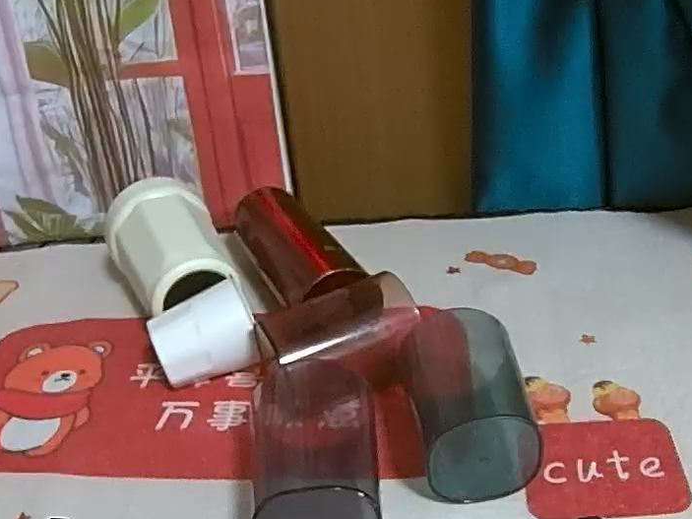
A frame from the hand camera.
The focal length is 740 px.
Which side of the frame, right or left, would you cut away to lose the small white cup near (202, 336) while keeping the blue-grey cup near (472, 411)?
left
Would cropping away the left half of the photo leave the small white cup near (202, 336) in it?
no
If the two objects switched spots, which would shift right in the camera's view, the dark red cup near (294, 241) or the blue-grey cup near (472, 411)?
the dark red cup
